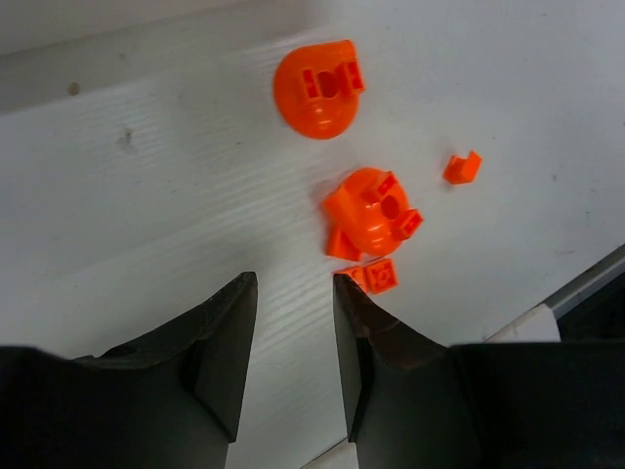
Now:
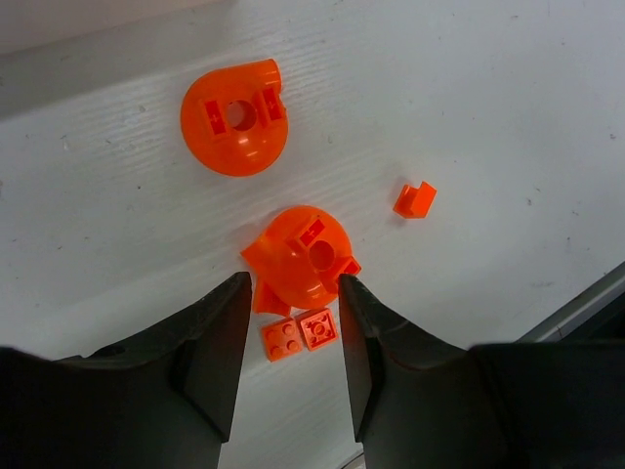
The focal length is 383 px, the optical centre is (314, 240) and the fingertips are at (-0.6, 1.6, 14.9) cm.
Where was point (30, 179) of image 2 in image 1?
[152, 131]
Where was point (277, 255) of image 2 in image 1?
[352, 207]
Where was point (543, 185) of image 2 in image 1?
[566, 163]
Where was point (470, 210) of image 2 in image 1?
[506, 180]
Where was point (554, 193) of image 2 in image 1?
[575, 172]
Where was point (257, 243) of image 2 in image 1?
[334, 196]
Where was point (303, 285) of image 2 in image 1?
[374, 234]
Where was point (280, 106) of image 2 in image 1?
[360, 77]
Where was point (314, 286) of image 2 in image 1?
[381, 237]
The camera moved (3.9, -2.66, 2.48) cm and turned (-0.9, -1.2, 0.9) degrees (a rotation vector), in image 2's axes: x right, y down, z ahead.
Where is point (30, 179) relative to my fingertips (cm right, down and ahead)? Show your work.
In image 1: (152, 131)
Lens distortion: small
With the camera's turn undone = (152, 131) rotated by (0.9, 1.2, -0.9) degrees = (159, 128)
Parallax in x = 159 - 30 = 129 px
Pixels from centre = 159 - 314 = -155 px
Depth = (focal length · move right - pixels from centre · move ahead) / parallax = (383 · 3.9 - (-155) · 2.48) / 129 = (1493.7 - (-384.4)) / 129 = 1878.1 / 129 = 14.6 cm
Right of the camera = (x - centre x) · depth / focal length = (30 - 314) · 14.6 / 383 = -10.8 cm
Down from the camera = (y - centre y) · depth / focal length = (179 - 240) · 14.6 / 383 = -2.3 cm
From the fingertips = (right, down, depth) - fingertips = (-10.8, -2.3, 14.6) - (-0.6, 1.6, 14.9) = (-10.2, -3.9, -0.3) cm
Would the fingertips close on that exact spot? no
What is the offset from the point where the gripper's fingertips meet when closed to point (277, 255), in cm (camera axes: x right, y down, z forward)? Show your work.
In image 1: (352, 207)
Lens distortion: small
With the camera's turn undone = (352, 207) rotated by (0.9, 1.2, -0.9) degrees = (360, 200)
Parallax in x = 360 - 277 = 83 px
Pixels from centre = 360 - 314 = 46 px
Depth = (focal length · move right - pixels from centre · move ahead) / parallax = (383 · 3.9 - 46 · 2.48) / 83 = (1493.7 - 114.08) / 83 = 1379.62 / 83 = 16.6 cm
Right of the camera = (x - centre x) · depth / focal length = (277 - 314) · 16.6 / 383 = -1.6 cm
Down from the camera = (y - centre y) · depth / focal length = (255 - 240) · 16.6 / 383 = 0.7 cm
From the fingertips = (right, down, depth) - fingertips = (-1.6, 0.7, 16.6) - (-0.6, 1.6, 14.9) = (-1.0, -0.9, 1.7) cm
Would the fingertips close on that exact spot? no
